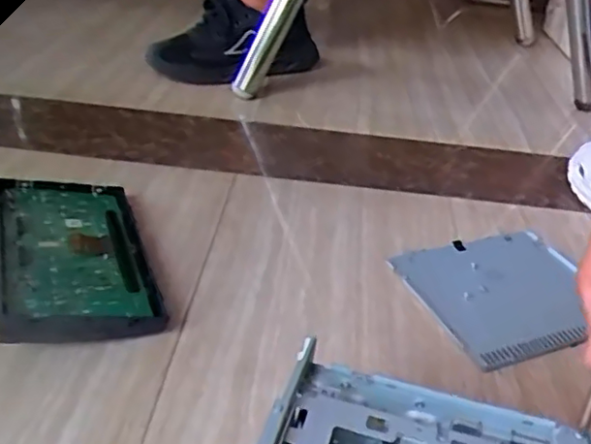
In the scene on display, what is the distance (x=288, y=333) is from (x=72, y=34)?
1.744 ft

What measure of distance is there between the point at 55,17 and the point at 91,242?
1.268 ft

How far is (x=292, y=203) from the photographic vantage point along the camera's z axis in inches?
26.40

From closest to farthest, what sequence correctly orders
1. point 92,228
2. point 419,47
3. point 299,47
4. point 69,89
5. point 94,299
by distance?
1. point 94,299
2. point 92,228
3. point 69,89
4. point 299,47
5. point 419,47

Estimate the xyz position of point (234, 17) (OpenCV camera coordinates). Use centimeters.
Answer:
(-8.4, -28.3, 86.5)

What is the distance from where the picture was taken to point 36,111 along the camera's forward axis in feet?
2.420

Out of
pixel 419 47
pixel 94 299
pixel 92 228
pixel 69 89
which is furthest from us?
pixel 419 47

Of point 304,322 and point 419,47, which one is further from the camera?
point 419,47

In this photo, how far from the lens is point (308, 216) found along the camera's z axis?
65.2 centimetres

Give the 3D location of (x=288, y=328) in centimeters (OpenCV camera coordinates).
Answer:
(-0.6, 8.6, 51.2)

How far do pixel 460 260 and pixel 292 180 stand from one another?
207 mm

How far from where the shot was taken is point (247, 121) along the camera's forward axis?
0.807m

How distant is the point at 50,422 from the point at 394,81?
2.404 ft

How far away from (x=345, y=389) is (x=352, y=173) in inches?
16.35

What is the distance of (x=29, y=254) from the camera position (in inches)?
19.32

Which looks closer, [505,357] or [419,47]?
[505,357]

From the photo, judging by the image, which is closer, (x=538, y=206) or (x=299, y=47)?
(x=538, y=206)

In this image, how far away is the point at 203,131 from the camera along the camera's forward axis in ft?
2.556

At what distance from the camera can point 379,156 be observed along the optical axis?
77.3 centimetres

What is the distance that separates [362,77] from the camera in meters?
0.982

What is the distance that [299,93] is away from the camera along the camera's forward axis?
89.2 centimetres

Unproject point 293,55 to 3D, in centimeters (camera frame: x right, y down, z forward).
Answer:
(-0.3, -24.2, 90.9)

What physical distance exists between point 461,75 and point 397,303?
670 mm
